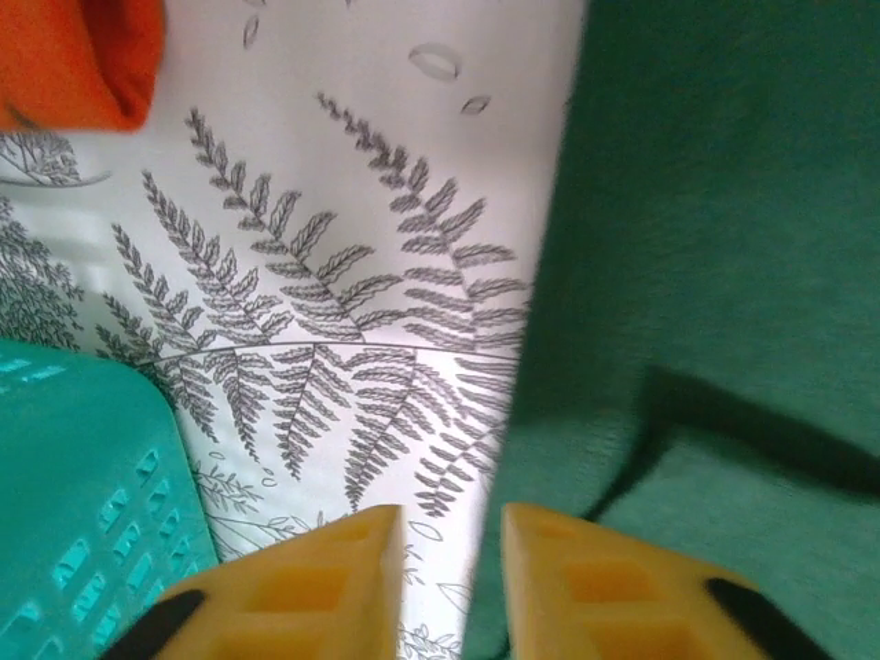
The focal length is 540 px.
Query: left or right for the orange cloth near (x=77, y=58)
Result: left
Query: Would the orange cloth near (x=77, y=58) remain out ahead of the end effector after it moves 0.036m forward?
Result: no
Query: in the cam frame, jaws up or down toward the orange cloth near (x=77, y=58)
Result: up
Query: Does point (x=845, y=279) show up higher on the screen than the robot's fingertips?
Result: yes
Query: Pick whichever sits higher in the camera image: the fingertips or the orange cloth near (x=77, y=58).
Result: the orange cloth near (x=77, y=58)
